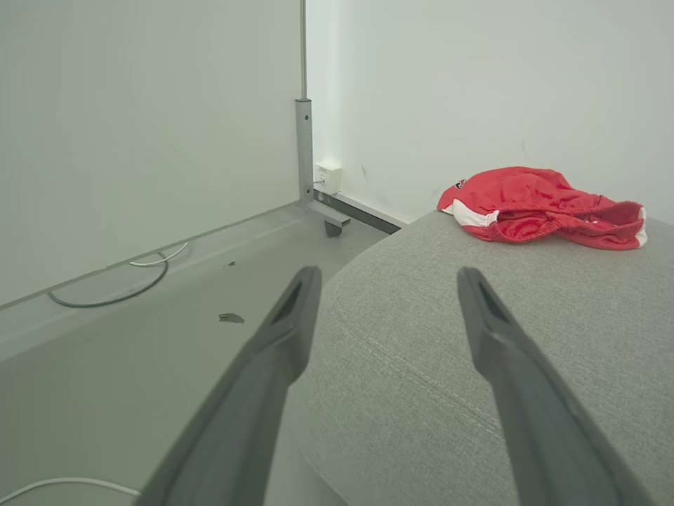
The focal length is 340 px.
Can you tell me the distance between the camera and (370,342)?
0.293m

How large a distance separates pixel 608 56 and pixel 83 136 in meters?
0.964

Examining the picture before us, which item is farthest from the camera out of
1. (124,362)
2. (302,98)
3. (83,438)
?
(302,98)

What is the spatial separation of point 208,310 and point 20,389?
314 mm

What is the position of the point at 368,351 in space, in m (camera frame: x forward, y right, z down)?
(0.289, 0.027, 0.084)

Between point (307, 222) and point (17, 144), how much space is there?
0.676 m

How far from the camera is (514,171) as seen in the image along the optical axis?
0.474 metres

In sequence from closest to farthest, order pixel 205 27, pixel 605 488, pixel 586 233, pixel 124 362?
pixel 605 488
pixel 586 233
pixel 124 362
pixel 205 27

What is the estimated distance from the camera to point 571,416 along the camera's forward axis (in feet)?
0.179

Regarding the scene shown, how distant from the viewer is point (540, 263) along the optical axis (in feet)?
1.100

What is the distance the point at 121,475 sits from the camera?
453mm

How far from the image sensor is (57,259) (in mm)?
694

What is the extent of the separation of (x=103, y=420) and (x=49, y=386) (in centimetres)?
13.7

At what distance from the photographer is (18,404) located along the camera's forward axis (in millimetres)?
548

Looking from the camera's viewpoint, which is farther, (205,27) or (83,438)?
(205,27)

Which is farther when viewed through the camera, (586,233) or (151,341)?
(151,341)

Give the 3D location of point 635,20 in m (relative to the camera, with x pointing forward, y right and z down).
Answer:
(0.516, 0.512, -0.405)

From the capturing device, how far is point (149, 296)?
77.7 cm

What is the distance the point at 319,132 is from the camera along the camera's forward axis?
3.629ft

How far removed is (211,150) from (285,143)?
21.0 centimetres

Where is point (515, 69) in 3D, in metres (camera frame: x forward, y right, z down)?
(0.673, 0.372, -0.384)

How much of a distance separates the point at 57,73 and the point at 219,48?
0.301 m
